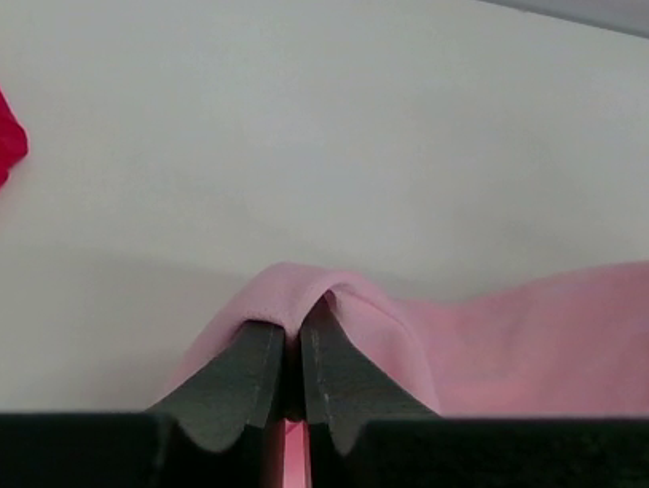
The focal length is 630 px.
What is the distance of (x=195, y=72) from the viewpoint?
0.464m

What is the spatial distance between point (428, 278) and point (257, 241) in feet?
0.392

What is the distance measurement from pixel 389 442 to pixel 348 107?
0.468 meters

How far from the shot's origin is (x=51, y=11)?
0.456 metres

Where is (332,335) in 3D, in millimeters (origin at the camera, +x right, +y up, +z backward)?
(1, -16, -112)

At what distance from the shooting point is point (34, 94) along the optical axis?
41.4cm

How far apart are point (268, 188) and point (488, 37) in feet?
0.965

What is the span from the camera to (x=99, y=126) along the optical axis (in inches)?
16.37

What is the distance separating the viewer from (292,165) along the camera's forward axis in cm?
44.6

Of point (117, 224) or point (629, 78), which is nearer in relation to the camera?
point (117, 224)

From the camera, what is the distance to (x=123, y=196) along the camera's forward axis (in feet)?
1.294

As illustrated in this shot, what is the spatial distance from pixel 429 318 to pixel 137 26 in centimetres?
31.1

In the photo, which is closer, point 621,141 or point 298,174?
point 298,174

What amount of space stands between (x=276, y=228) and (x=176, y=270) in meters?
0.074

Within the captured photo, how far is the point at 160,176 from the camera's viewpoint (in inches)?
16.17

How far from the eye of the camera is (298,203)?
16.99 inches

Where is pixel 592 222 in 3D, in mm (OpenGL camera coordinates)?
(212, 17, -503)

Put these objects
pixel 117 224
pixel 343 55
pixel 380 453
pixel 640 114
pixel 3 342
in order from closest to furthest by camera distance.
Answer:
1. pixel 380 453
2. pixel 3 342
3. pixel 117 224
4. pixel 343 55
5. pixel 640 114

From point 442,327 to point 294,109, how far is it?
20.4 centimetres

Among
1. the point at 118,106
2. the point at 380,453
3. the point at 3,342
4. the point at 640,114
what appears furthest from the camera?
the point at 640,114

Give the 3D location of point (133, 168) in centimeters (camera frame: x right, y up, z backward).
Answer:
(-12.6, 5.0, -40.7)

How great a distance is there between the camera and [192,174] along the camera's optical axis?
0.418m

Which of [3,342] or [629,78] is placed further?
[629,78]
